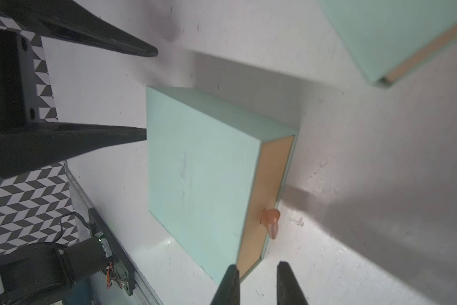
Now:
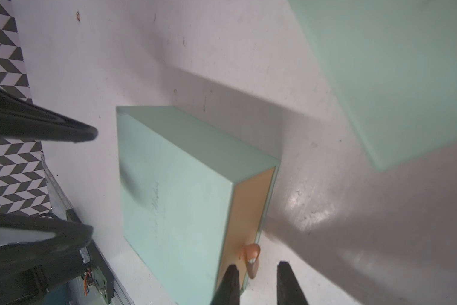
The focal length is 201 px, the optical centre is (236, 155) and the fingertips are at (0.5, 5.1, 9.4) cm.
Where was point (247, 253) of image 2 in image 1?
[268, 217]
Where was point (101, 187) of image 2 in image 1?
[122, 182]
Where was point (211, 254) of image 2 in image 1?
[238, 211]
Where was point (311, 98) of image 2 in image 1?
[317, 59]
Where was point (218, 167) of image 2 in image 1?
[245, 128]
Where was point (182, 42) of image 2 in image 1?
[197, 29]
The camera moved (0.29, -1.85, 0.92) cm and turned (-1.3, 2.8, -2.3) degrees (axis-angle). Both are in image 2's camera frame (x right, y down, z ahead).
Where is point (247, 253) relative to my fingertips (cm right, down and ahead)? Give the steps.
Same point in image 1: (268, 217)
Lens distortion: small
With the camera's turn undone = (268, 217) rotated by (1.3, -2.8, 2.3) degrees = (255, 213)
Shift in y = 213 − 253 = -40 px
Pixels from centre = 213 − 155 = 58 px
Depth = (focal length × move down − pixels from centre × move ahead) ÷ shift = (201 × (-1.85) − 58 × 0.92) ÷ (-40) = (-371.85 − 53.36) ÷ (-40) = -425.21 ÷ (-40) = 10.6 cm
Right of the camera ≈ 0.6 cm
Down from the camera ≈ 4.8 cm
Offset = (right, down, depth) − fingertips = (0.6, 4.8, 10.6) − (0.5, 5.1, 9.4) = (0.1, -0.3, 1.2) cm
Between the fingers? maybe
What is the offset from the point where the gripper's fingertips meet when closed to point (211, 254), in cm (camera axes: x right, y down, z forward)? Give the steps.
Same point in image 1: (238, 211)
Lens distortion: small
With the camera's turn undone = (238, 211) rotated by (1.3, -2.8, 2.3) degrees = (226, 206)
Shift in y = 206 − 254 = -48 px
Pixels from centre = 206 − 155 = 51 px
Depth = (focal length × move down − pixels from centre × move ahead) ÷ shift = (201 × (-1.85) − 51 × 0.92) ÷ (-48) = (-371.85 − 46.92) ÷ (-48) = -418.77 ÷ (-48) = 8.7 cm
Right of the camera ≈ -1.1 cm
Down from the camera ≈ 4.0 cm
Offset = (right, down, depth) − fingertips = (-1.1, 4.0, 8.7) − (0.5, 5.1, 9.4) = (-1.6, -1.1, -0.7) cm
Between the fingers? maybe
